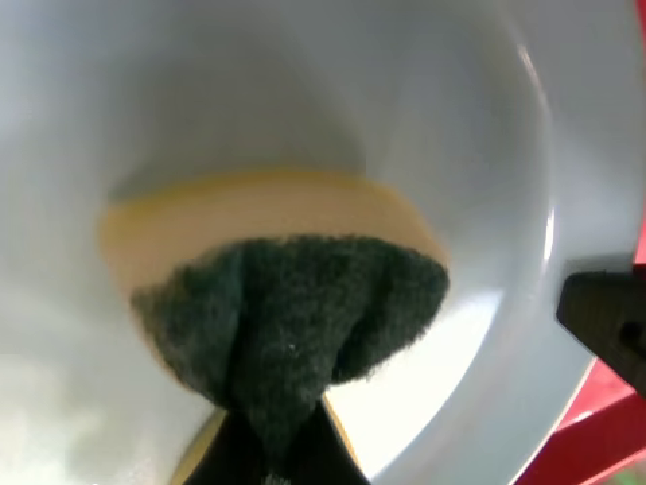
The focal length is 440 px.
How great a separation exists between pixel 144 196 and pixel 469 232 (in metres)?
0.073

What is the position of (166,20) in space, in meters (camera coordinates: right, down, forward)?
(-0.026, -0.036, 0.069)

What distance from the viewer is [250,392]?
0.223ft

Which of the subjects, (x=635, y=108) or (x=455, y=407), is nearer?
(x=635, y=108)

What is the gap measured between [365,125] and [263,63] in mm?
24

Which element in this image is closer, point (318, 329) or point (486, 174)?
point (318, 329)

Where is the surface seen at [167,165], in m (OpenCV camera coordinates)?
(-0.028, -0.014, 0.075)

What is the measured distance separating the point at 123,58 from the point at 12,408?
0.227 feet

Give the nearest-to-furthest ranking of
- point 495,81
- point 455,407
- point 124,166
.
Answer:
point 124,166 → point 495,81 → point 455,407

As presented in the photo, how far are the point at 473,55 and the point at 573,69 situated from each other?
2.4 cm

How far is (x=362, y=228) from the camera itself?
8.9 centimetres

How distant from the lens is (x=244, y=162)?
0.080m

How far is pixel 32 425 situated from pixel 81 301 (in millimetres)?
29

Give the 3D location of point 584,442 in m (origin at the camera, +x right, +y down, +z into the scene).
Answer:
(0.094, 0.072, 0.165)

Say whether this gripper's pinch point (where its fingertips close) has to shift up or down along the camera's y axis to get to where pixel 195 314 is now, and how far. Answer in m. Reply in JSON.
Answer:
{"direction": "up", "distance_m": 0.022}

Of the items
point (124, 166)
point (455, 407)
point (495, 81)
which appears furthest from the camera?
point (455, 407)

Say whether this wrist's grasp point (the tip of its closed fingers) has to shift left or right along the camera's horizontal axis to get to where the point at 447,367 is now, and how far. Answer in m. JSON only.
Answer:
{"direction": "right", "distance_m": 0.043}

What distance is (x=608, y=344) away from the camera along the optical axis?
0.376 ft

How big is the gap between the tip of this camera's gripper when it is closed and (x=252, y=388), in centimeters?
2.9

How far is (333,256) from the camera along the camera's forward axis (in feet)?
0.256

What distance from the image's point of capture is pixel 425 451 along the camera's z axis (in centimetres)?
13.0

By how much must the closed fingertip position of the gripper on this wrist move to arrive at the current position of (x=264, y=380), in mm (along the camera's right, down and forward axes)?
(1, -12, -27)

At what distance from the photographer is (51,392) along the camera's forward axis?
82 millimetres

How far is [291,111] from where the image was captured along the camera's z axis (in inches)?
3.14

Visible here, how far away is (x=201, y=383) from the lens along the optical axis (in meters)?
0.070

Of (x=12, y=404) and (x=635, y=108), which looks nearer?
(x=12, y=404)

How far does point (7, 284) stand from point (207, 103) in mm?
47
